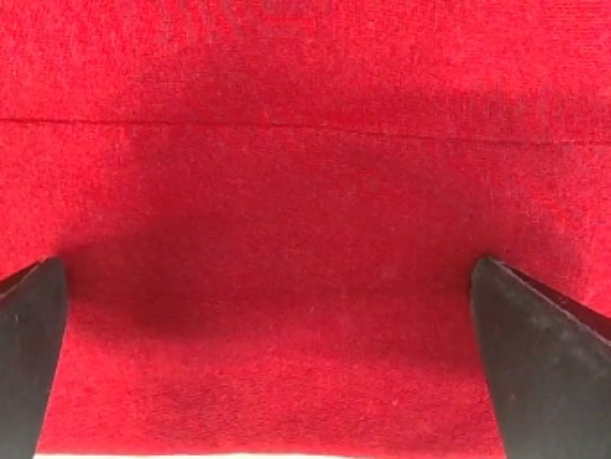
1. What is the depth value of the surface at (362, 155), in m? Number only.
0.140
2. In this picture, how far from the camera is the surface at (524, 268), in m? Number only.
0.147
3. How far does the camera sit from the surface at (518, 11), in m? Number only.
0.126
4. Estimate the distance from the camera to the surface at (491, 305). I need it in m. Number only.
0.138
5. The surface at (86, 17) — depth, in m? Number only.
0.129
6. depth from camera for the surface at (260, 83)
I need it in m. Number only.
0.134
